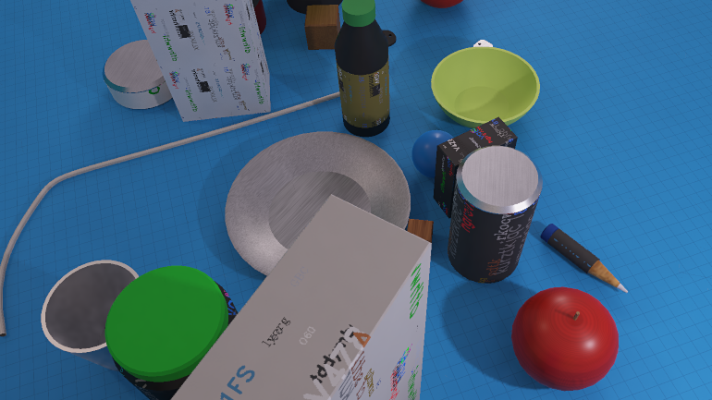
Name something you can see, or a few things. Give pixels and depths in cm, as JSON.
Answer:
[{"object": "bottle", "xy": [362, 68], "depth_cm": 58.5}, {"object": "plate", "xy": [302, 187], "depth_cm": 62.6}, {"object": "box", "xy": [205, 44], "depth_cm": 60.9}, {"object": "marker", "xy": [579, 255], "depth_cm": 54.9}]

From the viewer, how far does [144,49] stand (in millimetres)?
715

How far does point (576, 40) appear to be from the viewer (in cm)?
73.1

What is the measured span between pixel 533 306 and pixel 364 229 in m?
0.259

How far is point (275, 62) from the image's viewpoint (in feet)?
2.429

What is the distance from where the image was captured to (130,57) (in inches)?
27.87

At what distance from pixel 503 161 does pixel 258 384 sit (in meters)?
0.312

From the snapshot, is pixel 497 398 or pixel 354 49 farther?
pixel 354 49

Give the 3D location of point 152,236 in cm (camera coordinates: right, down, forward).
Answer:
(-20.0, 3.6, 60.9)

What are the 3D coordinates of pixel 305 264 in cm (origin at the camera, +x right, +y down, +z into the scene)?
(-2.1, 2.7, 25.6)

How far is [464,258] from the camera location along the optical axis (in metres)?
0.532

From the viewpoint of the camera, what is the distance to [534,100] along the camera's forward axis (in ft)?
2.065

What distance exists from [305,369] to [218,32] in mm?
446

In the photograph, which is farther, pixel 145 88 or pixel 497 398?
pixel 145 88

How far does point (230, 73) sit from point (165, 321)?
31.2 centimetres

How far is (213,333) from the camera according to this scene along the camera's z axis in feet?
1.333

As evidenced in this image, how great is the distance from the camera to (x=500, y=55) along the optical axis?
67.7 cm

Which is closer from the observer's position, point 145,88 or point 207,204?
point 207,204
